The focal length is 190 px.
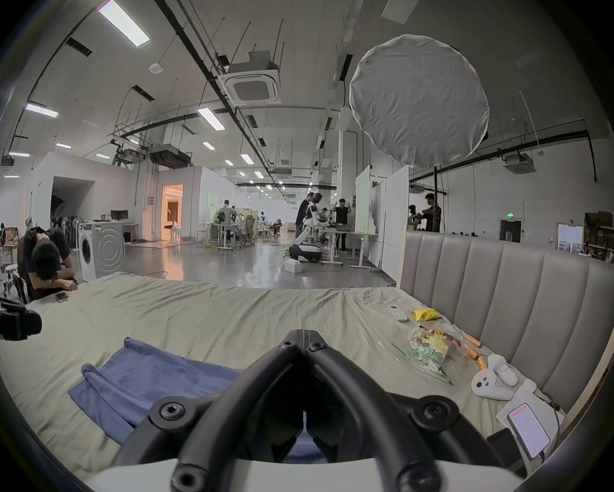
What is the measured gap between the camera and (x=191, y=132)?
18.392 feet

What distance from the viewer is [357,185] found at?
4.52m

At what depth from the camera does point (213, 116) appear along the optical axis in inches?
138.29

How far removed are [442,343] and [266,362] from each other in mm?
552

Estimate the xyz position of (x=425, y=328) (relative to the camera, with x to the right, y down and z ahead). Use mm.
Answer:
(358, 248, 473)

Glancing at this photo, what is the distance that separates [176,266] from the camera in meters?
3.18

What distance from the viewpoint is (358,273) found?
3.40 m

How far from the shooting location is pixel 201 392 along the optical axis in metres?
0.28

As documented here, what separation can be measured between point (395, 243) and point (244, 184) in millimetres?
6631

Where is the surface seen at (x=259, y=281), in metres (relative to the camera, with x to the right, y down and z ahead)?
(-0.706, 0.523, 2.776)

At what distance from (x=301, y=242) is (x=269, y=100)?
3.06m

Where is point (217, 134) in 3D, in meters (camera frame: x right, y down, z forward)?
(-3.402, -4.299, 6.057)

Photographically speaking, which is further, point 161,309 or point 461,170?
point 461,170

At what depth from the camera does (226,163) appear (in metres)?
7.29

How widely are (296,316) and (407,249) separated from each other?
2.349 feet

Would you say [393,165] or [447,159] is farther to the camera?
[393,165]

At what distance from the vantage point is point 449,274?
63.5cm

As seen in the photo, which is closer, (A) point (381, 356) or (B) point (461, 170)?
(A) point (381, 356)

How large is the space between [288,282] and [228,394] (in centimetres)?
272.7

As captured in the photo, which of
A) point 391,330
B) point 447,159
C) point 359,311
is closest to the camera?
point 391,330

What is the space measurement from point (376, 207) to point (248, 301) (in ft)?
11.97

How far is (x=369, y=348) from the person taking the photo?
0.50 m

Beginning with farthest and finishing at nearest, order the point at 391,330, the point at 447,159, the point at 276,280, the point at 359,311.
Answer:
the point at 276,280, the point at 447,159, the point at 359,311, the point at 391,330
